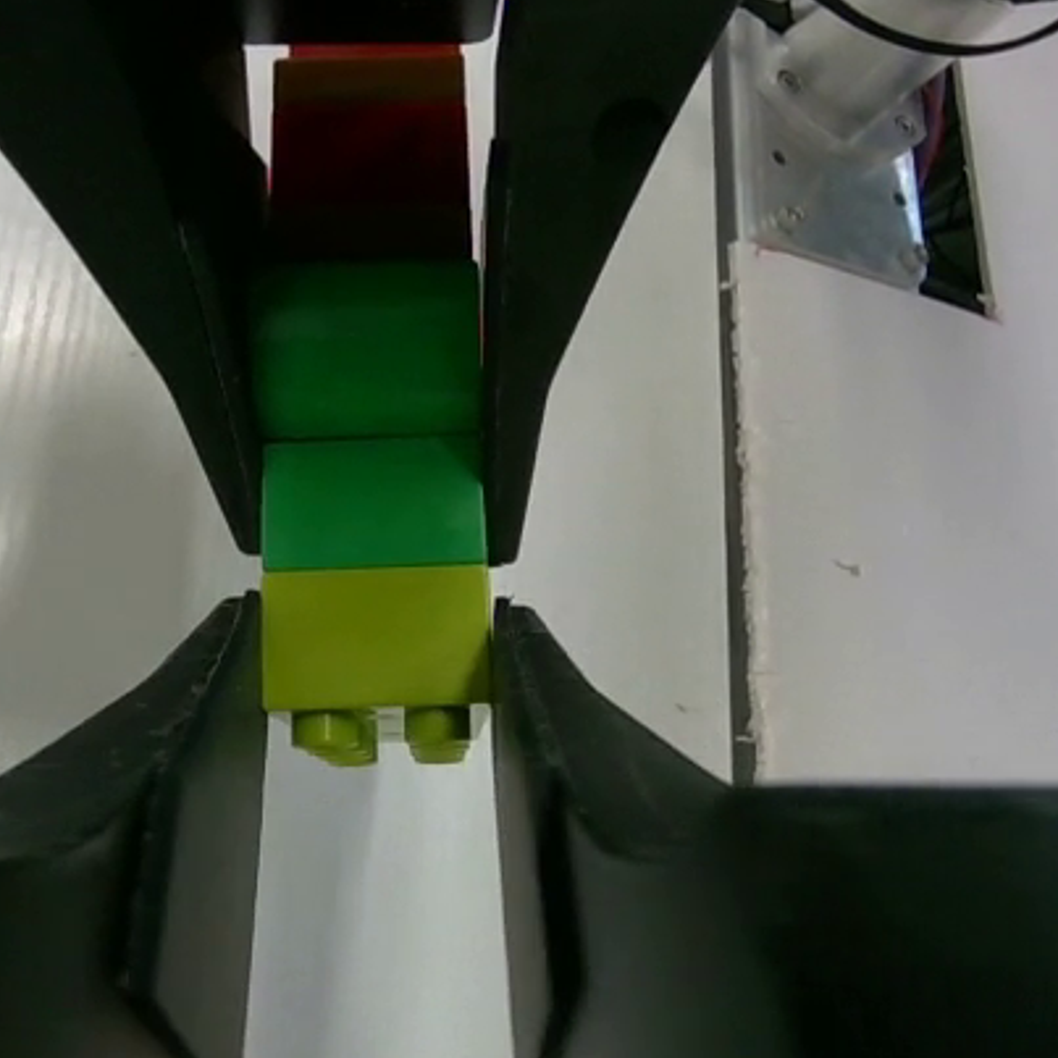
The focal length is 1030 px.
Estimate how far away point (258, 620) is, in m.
0.140
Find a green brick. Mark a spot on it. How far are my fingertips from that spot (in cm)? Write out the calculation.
Where the fingertips would meet: pixel (383, 633), depth: about 14.9 cm
Green brick: pixel (363, 347), depth: about 14.2 cm
Forward = object depth - fingertip depth = 14.2 - 14.9 = -0.7 cm
Right of the fingertips: about -0.2 cm
Down from the fingertips: about -4.0 cm
Total distance = sqrt(forward^2 + right^2 + down^2) = sqrt((-0.7)^2 + (-0.2)^2 + (-4.0)^2) = 4.1 cm
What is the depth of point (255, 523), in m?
0.156
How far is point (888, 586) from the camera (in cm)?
35.9
